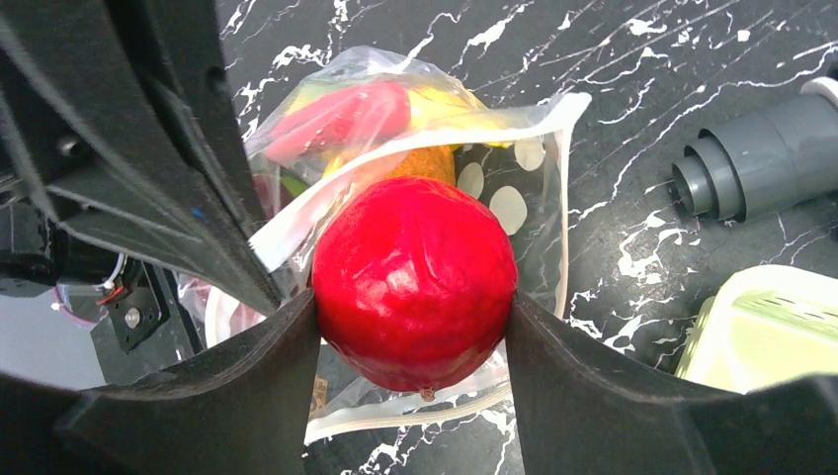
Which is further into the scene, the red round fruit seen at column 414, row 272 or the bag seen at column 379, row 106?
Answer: the bag
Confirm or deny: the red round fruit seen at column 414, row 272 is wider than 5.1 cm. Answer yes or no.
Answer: yes
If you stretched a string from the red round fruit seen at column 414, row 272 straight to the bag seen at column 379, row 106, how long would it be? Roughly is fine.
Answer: approx. 14 cm
